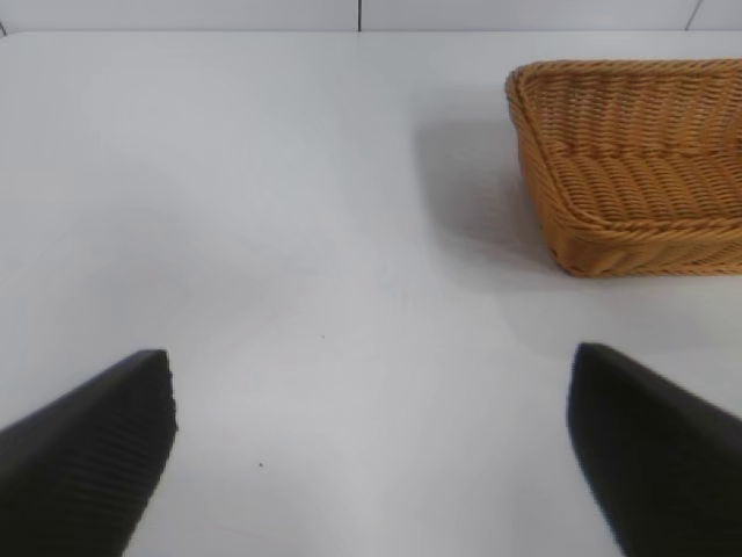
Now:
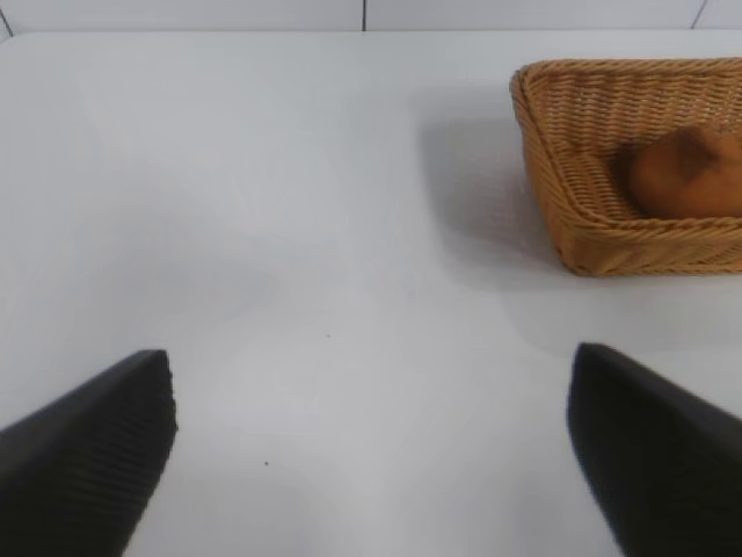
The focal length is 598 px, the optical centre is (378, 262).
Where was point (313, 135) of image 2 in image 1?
[308, 135]
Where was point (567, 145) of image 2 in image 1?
[562, 146]
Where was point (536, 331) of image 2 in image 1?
[530, 331]
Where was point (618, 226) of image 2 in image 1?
[612, 227]
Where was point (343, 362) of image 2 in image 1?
[338, 363]
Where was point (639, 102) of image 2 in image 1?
[633, 103]
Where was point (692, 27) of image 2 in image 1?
[686, 28]
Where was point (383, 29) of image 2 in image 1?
[379, 30]
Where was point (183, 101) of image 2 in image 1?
[178, 101]
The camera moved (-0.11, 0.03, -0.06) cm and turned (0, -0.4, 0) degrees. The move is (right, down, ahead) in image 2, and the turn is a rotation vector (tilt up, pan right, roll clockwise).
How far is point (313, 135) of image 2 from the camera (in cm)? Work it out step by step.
Match in image 1: (308, 135)
Lens distortion: small
With the camera's turn undone = (308, 135) rotated by (0, 0.4, 0) degrees = (312, 135)
Parallax in x = 312 - 313 = -1 px, too small to triangulate
Depth ≈ 56.5 cm
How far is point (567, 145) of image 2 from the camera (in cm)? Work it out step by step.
Match in image 1: (562, 146)
Lens distortion: small
With the camera's turn undone = (562, 146) rotated by (0, 0.4, 0) degrees = (567, 146)
Parallax in y = 146 - 145 = 1 px, too small to triangulate
Depth ≈ 54.2 cm
